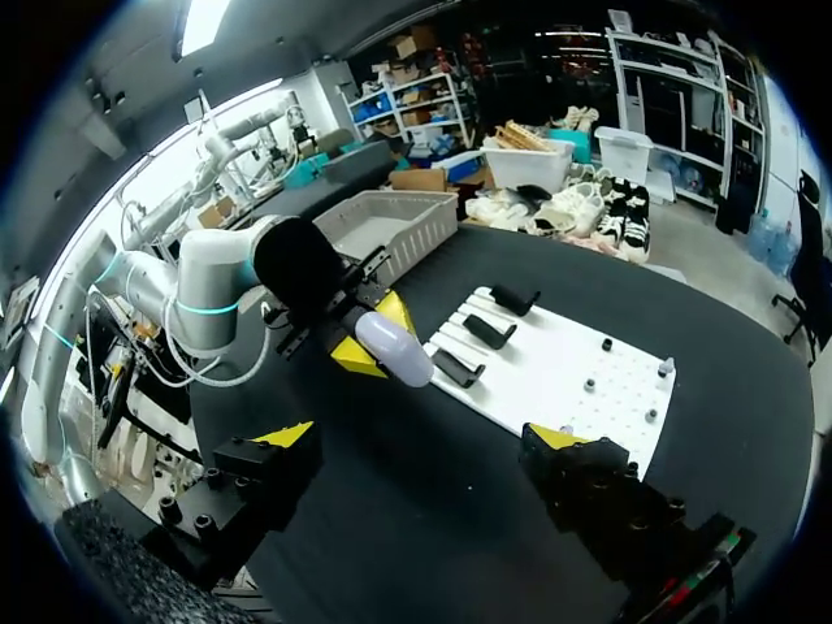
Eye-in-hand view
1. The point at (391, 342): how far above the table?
Its height is 16.3 cm.
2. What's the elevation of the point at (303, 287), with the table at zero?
Its height is 16.8 cm.
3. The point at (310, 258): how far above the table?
Its height is 18.5 cm.
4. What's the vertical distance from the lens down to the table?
It's 27.3 cm up.
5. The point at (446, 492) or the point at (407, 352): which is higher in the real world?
The point at (407, 352) is higher.
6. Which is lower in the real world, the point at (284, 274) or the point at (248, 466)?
It's the point at (284, 274).
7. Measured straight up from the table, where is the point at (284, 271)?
It's 19.0 cm up.
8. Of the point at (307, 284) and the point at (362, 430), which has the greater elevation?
It's the point at (307, 284).
